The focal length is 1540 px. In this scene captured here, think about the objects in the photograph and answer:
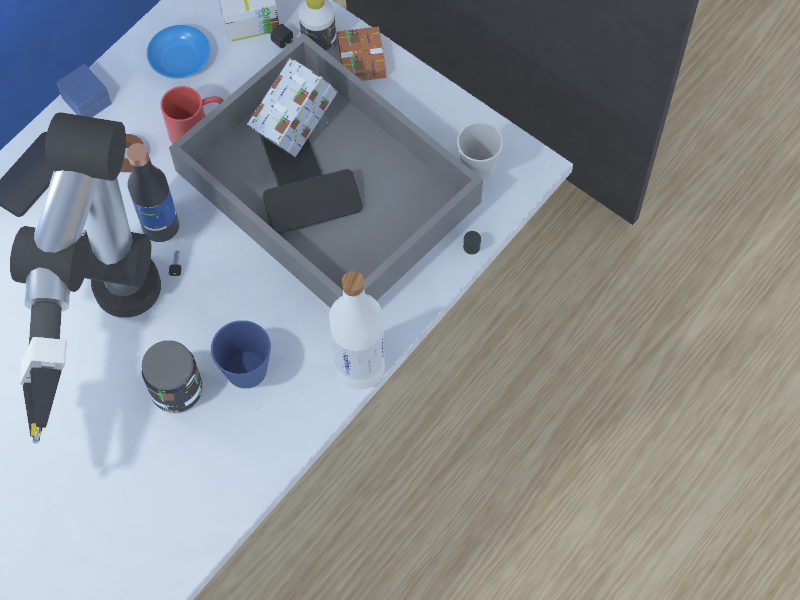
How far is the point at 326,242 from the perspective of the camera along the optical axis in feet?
8.052

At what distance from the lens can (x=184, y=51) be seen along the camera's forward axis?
2.609m

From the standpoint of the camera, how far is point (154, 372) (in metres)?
2.253

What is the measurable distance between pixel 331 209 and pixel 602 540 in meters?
0.881

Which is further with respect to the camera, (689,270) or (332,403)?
(689,270)

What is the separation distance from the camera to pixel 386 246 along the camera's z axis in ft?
8.039

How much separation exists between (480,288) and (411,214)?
66.6 cm

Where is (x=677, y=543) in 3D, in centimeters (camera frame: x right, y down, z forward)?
(51.9, 45.5, 288.7)

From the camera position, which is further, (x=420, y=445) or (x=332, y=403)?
(x=420, y=445)

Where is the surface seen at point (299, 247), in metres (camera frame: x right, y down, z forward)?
(-0.159, -0.083, 2.451)

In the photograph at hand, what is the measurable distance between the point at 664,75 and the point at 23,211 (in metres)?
1.113

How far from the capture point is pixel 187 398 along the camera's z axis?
2300mm

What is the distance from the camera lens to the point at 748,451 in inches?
116.64

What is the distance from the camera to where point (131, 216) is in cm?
248.1

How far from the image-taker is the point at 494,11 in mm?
2911

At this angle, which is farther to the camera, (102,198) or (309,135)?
(309,135)

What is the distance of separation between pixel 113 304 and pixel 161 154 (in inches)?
11.54
